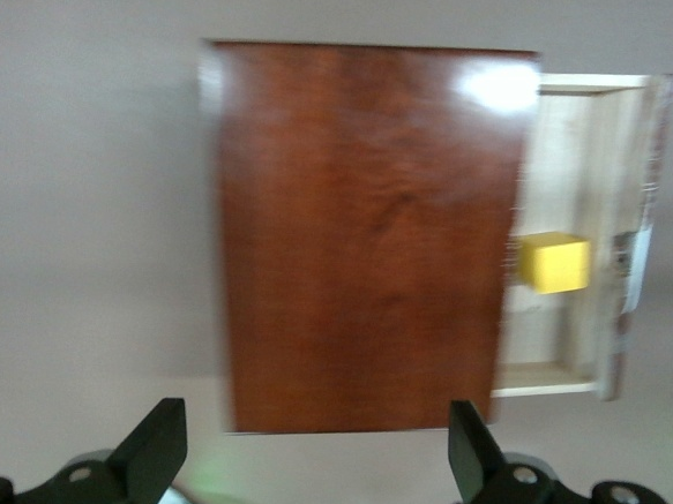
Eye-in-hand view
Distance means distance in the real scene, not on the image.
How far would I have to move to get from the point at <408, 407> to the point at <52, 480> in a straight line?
35.5 cm
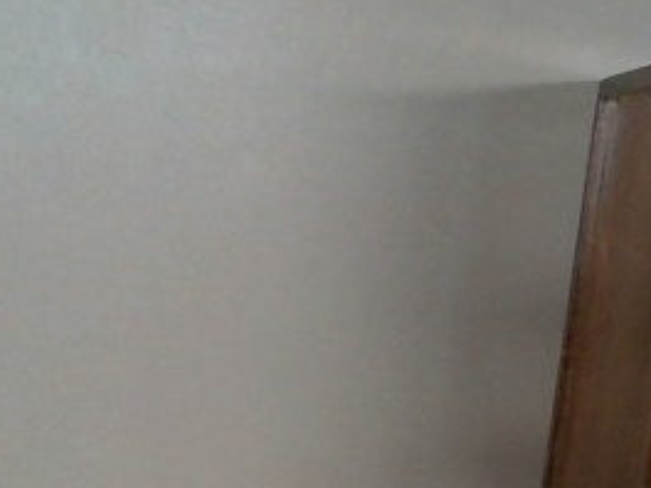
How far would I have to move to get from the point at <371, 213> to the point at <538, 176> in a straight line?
10.9 cm
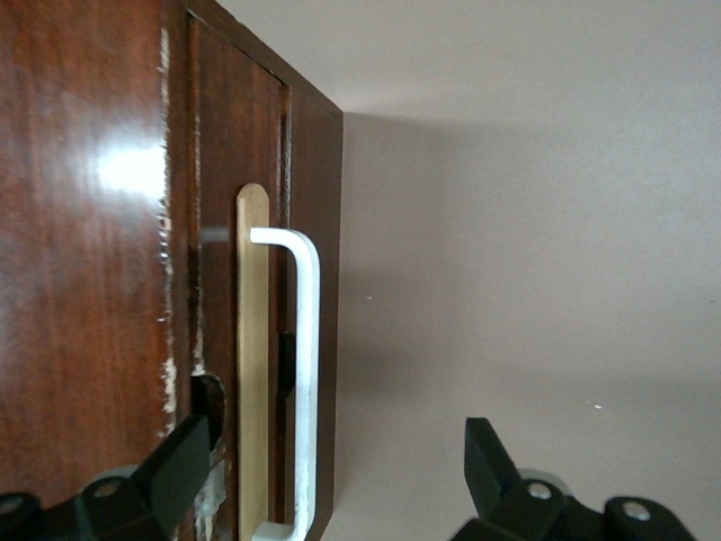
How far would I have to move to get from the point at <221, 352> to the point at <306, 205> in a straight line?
11.9 cm
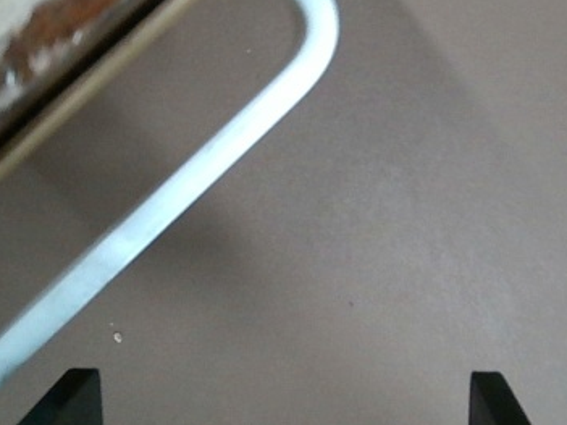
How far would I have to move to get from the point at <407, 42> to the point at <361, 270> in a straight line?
10.8 cm
